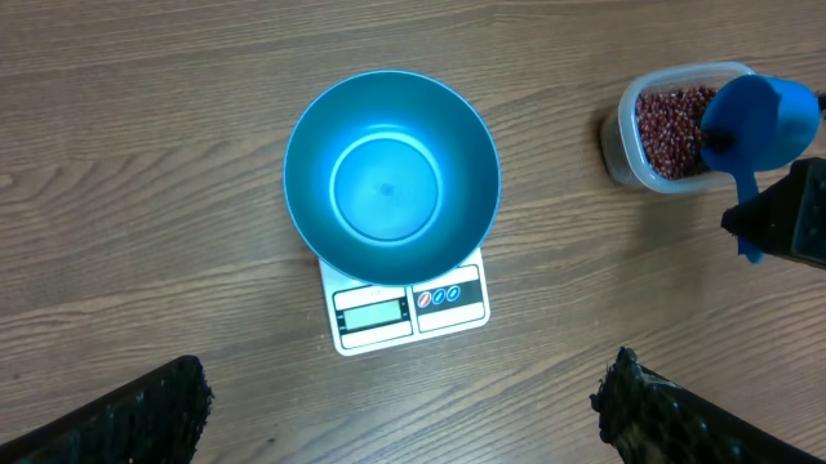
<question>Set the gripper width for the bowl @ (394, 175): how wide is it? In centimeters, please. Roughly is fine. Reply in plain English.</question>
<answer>The bowl @ (394, 175) measures 17 centimeters across.</answer>
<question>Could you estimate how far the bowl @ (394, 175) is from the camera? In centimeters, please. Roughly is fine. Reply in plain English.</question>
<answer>Measured from the camera, the bowl @ (394, 175) is 38 centimeters away.</answer>
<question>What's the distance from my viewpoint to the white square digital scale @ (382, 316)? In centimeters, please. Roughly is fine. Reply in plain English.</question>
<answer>Seen from the camera, the white square digital scale @ (382, 316) lies at a depth of 39 centimeters.</answer>
